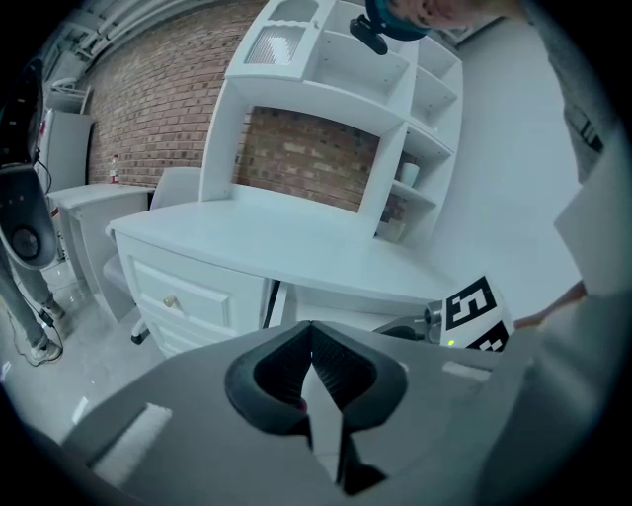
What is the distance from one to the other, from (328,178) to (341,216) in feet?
0.767

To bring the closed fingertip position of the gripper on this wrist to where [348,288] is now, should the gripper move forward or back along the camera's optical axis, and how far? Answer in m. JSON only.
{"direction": "forward", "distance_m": 0.116}

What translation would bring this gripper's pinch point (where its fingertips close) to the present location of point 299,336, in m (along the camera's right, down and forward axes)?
(-0.017, 0.003, -0.022)

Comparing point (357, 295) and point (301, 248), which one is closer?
point (357, 295)

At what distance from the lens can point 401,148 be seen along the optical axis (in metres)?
0.456

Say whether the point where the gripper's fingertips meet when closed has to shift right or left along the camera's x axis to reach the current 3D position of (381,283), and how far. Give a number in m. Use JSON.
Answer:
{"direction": "right", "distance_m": 0.117}

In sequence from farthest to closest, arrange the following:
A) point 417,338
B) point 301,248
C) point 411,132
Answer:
point 411,132, point 301,248, point 417,338

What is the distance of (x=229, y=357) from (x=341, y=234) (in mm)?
519

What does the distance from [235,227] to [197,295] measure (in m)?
0.179

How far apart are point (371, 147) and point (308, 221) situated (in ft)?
1.955

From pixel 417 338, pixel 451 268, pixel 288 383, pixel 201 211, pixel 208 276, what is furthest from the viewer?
pixel 451 268

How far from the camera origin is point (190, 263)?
20.9cm

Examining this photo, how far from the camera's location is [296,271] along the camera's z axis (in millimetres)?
227

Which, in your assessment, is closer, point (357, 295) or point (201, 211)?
point (357, 295)

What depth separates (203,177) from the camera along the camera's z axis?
0.477 meters

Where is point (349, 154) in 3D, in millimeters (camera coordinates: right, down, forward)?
(194, -525, 740)

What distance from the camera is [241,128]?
1.960 ft

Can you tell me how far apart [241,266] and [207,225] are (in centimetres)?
18.7

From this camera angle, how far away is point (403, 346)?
6.2 centimetres

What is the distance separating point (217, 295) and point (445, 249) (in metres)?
1.111

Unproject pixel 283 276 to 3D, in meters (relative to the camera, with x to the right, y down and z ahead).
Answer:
(-0.045, 0.041, 0.217)

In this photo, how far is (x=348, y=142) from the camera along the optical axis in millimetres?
714

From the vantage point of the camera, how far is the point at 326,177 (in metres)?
0.785

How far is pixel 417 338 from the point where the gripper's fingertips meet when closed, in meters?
0.136

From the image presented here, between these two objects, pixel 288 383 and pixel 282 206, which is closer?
pixel 288 383

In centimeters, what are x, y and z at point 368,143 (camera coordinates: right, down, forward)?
(30.9, -59.6, 71.6)

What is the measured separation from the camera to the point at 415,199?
0.648 meters
